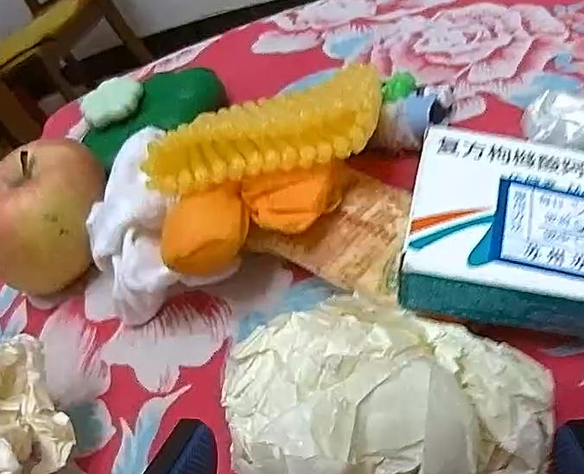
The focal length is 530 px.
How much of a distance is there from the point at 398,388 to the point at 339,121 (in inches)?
3.46

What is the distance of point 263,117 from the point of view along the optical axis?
0.163 metres

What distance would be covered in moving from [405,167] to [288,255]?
0.064 m

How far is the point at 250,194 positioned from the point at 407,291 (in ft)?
0.223

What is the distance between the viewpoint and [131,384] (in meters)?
0.192

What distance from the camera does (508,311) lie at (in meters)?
0.115

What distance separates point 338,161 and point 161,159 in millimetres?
56

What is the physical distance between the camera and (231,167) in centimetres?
16.3

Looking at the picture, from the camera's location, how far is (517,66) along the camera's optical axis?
0.722ft

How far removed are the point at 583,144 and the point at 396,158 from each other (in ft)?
0.258

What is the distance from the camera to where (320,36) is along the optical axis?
0.314 m

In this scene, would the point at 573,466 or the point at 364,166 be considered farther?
the point at 364,166

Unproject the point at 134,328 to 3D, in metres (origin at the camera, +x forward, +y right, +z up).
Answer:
(0.211, -0.066, -0.036)

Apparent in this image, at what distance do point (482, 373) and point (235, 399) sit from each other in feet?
0.162

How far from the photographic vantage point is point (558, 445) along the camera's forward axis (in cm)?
9.4

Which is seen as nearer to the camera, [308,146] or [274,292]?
[308,146]

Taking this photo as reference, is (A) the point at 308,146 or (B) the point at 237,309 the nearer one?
(A) the point at 308,146

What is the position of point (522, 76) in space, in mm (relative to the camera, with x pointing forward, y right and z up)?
(214, 99, 73)

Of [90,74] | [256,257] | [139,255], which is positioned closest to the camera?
[139,255]

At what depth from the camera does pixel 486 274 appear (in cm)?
11.1

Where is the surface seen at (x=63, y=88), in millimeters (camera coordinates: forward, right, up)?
(1483, -706, 454)

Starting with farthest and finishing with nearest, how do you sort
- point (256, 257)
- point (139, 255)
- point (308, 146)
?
point (256, 257), point (139, 255), point (308, 146)

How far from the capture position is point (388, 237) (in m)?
0.154
